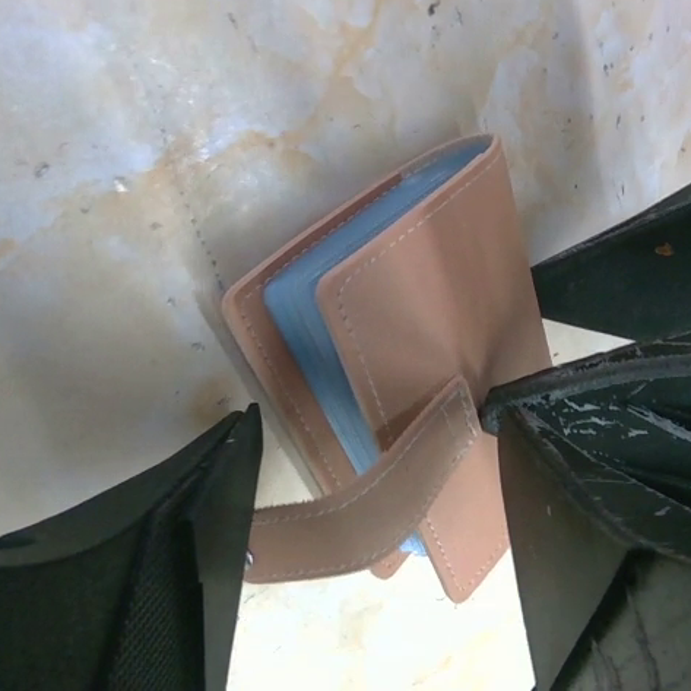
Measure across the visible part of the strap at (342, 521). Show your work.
Actual size ≈ 6.5 cm
Endpoints: (252, 582), (479, 429)
Apparent size = √((479 − 252)² + (582 − 429)²) = 274 px
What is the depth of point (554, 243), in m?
0.21
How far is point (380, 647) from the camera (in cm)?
20.6
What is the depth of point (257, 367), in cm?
14.5
